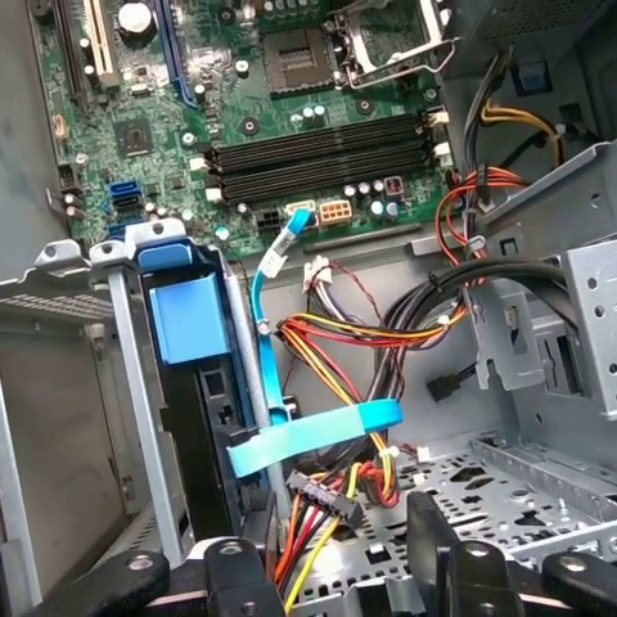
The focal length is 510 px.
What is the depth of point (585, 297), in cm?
17.5
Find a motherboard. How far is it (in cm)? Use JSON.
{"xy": [226, 116], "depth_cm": 32.0}
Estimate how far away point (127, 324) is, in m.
0.172
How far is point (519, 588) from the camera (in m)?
0.105
